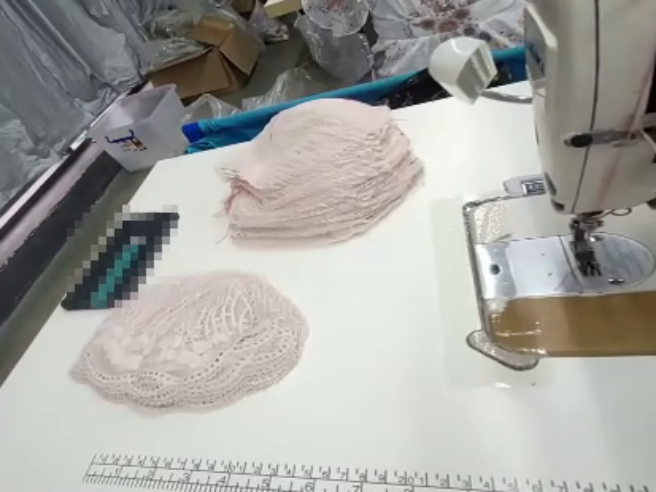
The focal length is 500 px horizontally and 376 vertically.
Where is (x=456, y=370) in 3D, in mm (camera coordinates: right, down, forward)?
(73, 96, 294)

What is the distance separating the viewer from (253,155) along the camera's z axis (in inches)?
19.42

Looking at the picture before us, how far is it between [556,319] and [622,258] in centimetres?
7.0

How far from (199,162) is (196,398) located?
1.130 feet

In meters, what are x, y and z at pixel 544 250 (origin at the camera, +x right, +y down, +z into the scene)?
(0.144, 0.005, 0.356)

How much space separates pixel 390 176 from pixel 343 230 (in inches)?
2.89

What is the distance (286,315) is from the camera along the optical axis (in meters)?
0.348

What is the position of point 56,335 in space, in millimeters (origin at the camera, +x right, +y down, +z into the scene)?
(-248, 109, 420)

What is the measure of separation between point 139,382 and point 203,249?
18.9cm

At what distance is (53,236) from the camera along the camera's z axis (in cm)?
211.6

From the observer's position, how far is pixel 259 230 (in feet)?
1.465

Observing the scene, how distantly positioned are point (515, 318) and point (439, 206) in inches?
5.78

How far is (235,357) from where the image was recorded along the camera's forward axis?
31.3cm

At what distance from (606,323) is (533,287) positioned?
48 millimetres

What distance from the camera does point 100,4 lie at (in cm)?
265.5

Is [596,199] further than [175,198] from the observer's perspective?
No

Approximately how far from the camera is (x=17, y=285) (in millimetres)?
1923

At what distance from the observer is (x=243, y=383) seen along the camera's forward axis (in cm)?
31.0

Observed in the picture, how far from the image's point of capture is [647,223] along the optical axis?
35.2cm
